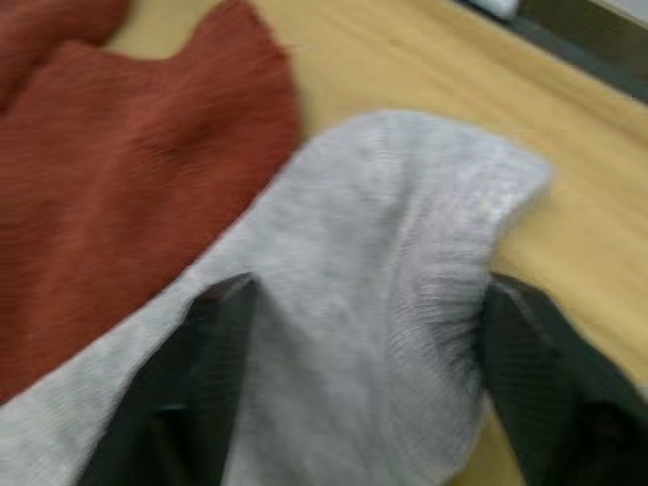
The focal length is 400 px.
The distance from the camera to the adjacent rust-red sock at [120, 172] comes out to 0.126 metres.
The distance between the lens and the grey sock at [386, 243] is 0.107 metres.
The distance separating the adjacent rust-red sock at [120, 172] and the grey sock at [386, 243] is roughly 0.086 metres.
Along the camera's viewing axis, the spot at [220, 284] is 0.092 metres out.
The distance from the camera to the spot at [354, 90] comes out to 0.144 metres.
The spot at [17, 229] and the spot at [220, 284] are 0.078 metres apart.
The spot at [413, 280] lies at roughly 0.095 metres from the camera.
